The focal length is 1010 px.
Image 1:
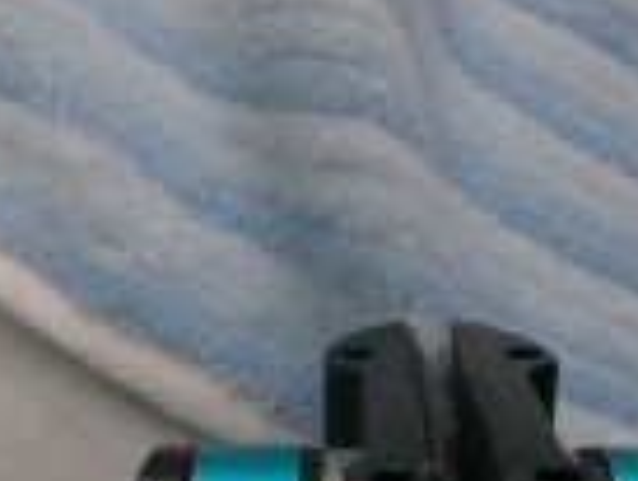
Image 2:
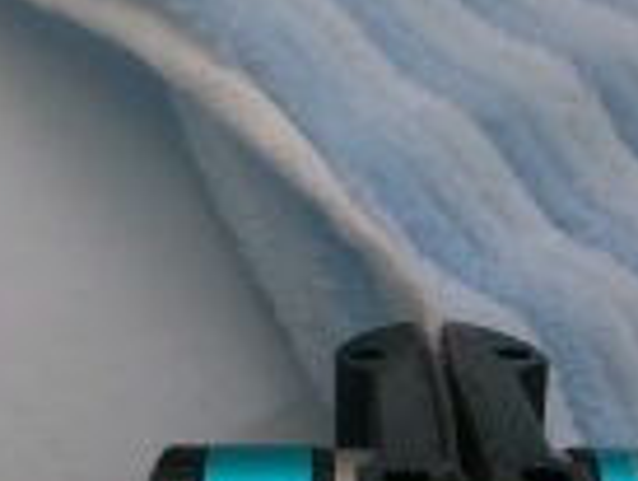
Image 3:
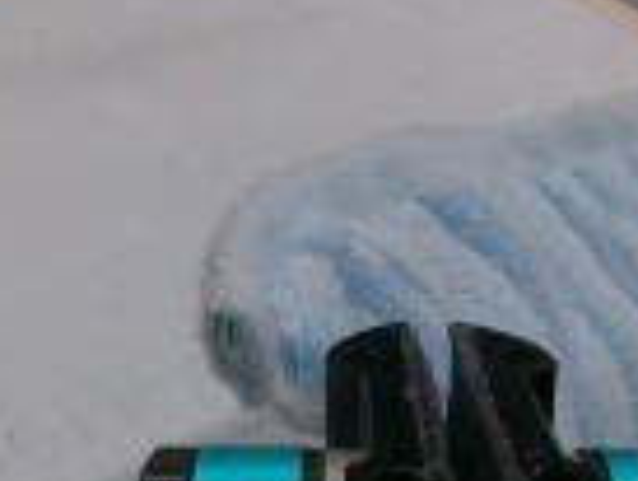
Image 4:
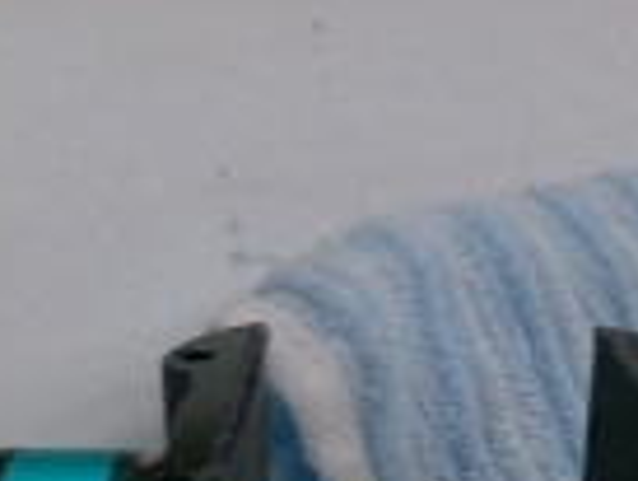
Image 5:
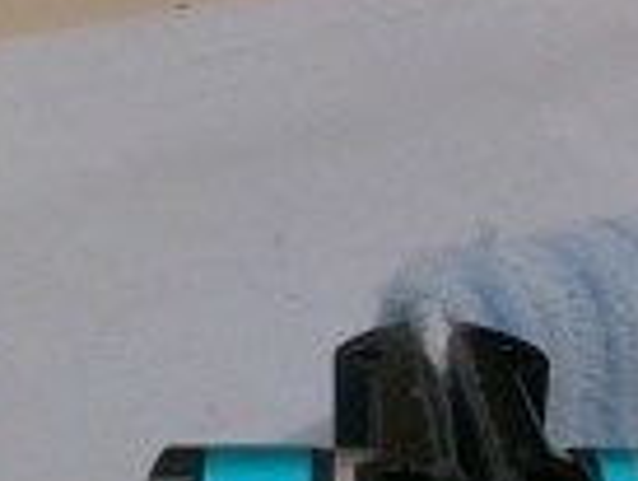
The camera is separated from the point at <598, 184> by 268 mm.
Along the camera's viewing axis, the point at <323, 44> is 293 mm out.
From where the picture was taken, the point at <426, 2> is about 326 mm away.
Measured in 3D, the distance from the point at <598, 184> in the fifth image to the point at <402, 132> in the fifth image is 53 mm.
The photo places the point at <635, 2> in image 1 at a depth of 170 mm.
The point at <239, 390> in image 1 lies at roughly 112 mm from the camera.
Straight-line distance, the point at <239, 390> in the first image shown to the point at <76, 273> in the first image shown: 28 mm.
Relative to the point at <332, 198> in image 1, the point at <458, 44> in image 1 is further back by 26 mm.
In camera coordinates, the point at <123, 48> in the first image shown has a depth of 148 mm.
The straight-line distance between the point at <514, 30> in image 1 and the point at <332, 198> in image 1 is 50 mm.
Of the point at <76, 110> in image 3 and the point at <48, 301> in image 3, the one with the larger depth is the point at <76, 110> in image 3.
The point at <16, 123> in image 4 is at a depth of 169 mm.
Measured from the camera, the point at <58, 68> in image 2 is 153 mm away.
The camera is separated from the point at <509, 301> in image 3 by 176 mm.
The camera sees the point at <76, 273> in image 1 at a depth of 125 mm.
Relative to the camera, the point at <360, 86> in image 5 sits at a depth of 280 mm.
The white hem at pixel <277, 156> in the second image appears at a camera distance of 121 mm.
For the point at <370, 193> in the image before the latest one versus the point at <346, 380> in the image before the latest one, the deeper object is the point at <370, 193> in the image before the latest one.
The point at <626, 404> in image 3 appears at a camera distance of 181 mm.
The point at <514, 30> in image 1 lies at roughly 163 mm from the camera.
